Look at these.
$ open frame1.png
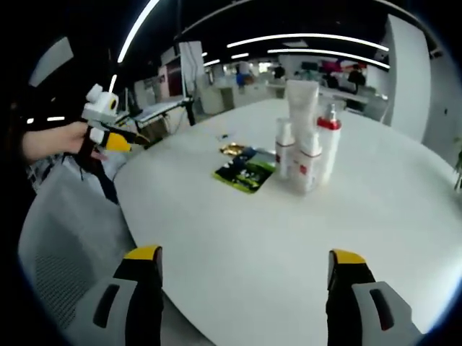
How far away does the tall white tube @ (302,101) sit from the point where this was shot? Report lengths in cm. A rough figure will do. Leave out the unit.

21

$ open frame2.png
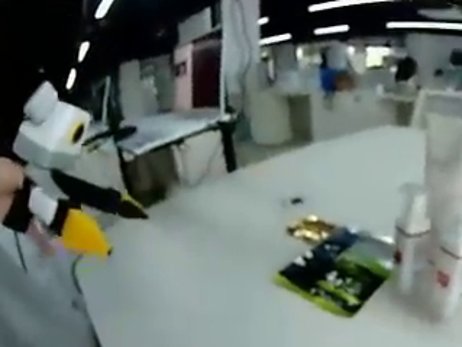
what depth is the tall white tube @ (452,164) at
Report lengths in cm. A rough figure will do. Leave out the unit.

22

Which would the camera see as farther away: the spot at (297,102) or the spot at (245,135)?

spot at (245,135)

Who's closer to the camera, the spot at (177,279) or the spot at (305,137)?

spot at (177,279)

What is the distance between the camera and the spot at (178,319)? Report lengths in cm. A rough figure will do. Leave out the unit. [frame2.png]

31

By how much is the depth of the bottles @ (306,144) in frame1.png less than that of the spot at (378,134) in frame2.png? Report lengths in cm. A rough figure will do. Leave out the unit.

77

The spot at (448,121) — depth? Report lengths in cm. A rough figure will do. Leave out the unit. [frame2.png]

22

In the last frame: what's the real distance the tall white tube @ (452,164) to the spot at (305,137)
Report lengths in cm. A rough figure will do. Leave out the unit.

334

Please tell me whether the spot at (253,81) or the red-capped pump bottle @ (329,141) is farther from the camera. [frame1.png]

spot at (253,81)

